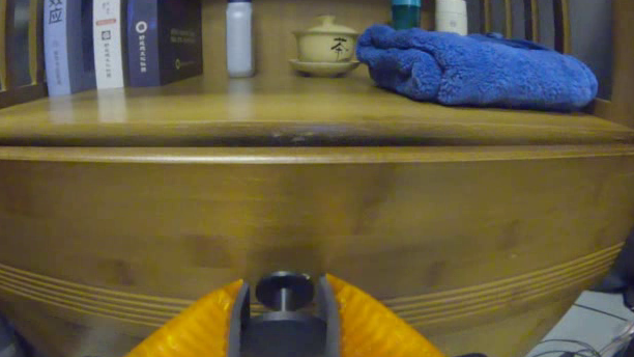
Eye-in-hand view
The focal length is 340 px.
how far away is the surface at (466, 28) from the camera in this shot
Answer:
about 37.8 cm
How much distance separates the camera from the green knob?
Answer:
not found
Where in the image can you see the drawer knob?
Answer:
(284, 291)
